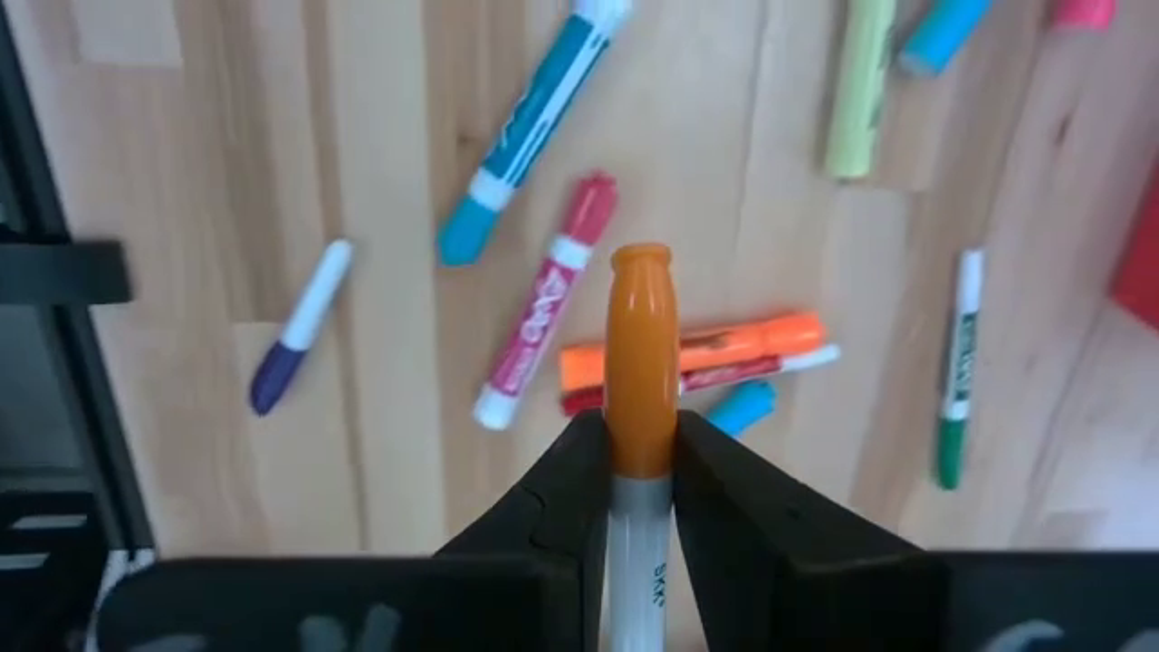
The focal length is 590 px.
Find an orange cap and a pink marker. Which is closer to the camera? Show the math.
Orange cap: pixel (641, 363), depth ≈ 9.1 cm
Pink marker: pixel (593, 205), depth ≈ 23.6 cm
Comparison: 9.1 < 23.6
Closer to the camera: orange cap
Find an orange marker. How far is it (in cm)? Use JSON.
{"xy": [786, 335], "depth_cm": 27.0}
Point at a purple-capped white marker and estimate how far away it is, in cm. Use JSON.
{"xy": [299, 332], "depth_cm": 24.7}
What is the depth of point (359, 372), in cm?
26.6
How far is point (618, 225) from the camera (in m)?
0.255
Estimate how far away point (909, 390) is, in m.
0.305
